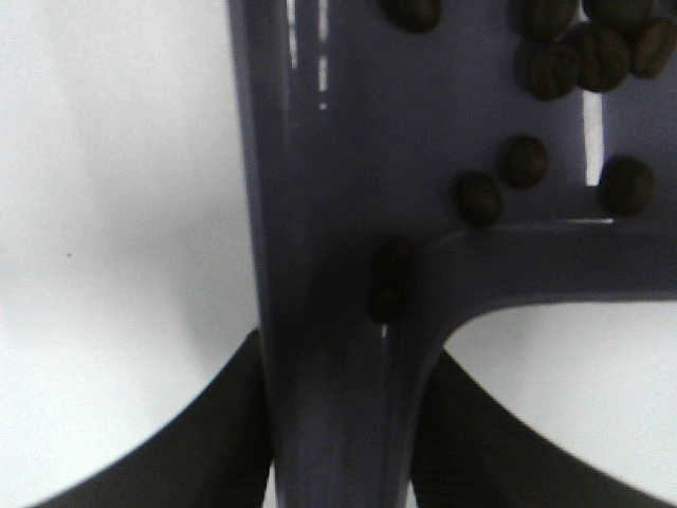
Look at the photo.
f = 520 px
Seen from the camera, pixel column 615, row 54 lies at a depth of 10 cm.
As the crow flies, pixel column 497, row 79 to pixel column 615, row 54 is 2 cm.
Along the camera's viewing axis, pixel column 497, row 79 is 10 cm out.
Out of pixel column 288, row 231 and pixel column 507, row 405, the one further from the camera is pixel column 507, row 405.
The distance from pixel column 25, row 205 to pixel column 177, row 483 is 9 cm.
